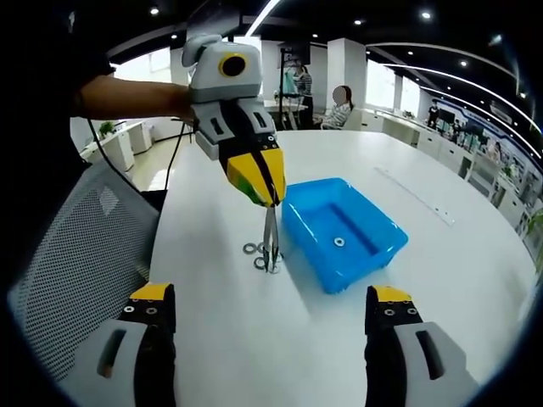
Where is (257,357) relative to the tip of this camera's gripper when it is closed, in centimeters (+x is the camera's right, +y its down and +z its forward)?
(-1.9, 8.2, 0.2)

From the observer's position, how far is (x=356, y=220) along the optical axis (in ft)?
0.887

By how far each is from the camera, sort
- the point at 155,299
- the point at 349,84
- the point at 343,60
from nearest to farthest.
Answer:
the point at 155,299, the point at 343,60, the point at 349,84

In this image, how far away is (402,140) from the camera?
2510mm

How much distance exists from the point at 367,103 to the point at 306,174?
504.1 cm

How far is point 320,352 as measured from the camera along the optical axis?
0.424 ft

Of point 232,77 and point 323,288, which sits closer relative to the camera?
point 232,77

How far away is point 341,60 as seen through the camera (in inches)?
110.09

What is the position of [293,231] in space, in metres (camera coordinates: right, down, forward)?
(0.029, 0.034, 0.254)

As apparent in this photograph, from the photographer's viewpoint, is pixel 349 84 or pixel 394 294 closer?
pixel 394 294

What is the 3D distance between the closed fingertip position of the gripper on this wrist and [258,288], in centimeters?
7.8

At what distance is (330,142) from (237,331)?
0.696 meters

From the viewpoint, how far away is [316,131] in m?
0.801

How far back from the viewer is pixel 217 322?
0.156 metres

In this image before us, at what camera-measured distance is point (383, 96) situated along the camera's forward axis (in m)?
3.737

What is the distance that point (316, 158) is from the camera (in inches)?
20.06

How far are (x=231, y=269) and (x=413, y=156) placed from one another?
2.936 ft

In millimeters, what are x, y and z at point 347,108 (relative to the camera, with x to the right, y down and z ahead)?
(865, -1155, 1726)

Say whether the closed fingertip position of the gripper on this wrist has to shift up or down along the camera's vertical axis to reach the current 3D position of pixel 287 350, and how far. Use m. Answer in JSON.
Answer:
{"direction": "down", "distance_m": 0.078}

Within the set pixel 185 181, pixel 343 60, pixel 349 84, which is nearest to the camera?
pixel 185 181

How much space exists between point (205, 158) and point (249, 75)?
0.421 m

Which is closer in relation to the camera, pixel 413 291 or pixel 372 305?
pixel 372 305

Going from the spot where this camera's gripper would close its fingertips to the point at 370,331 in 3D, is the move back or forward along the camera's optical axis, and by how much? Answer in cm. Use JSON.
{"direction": "back", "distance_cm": 5.9}

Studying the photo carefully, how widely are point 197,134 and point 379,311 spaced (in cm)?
19.5

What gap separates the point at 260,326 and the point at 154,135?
474.1cm

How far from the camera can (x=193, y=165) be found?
0.482 metres

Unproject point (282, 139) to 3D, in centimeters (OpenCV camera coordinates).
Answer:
(3.6, -26.9, 67.4)
